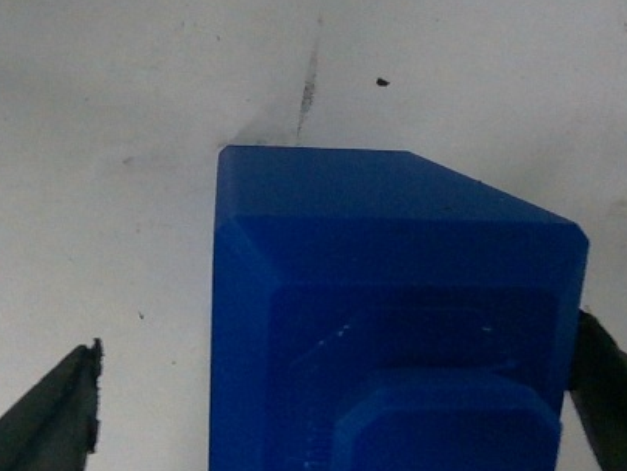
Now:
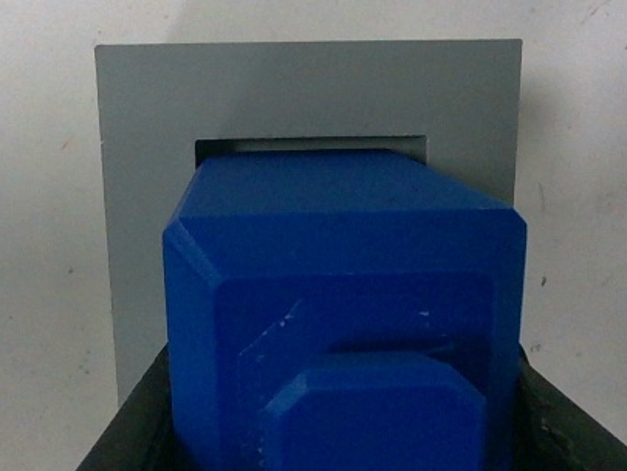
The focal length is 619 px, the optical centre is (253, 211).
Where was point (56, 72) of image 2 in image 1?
out of view
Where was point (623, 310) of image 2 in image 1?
out of view
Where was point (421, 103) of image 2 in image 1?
out of view
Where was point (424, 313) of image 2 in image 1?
on the gripper
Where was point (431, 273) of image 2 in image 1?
on the gripper
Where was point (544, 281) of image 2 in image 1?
out of view
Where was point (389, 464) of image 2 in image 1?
on the gripper
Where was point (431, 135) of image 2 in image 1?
out of view
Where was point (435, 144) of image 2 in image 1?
out of view
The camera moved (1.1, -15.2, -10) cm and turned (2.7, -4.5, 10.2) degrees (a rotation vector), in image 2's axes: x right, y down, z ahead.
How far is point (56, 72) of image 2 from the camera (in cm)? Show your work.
Match in image 1: out of view, so can't triangulate
Depth ≈ 20.6 cm
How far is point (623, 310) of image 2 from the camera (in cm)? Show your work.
Match in image 1: out of view, so can't triangulate
Depth ≈ 22.7 cm
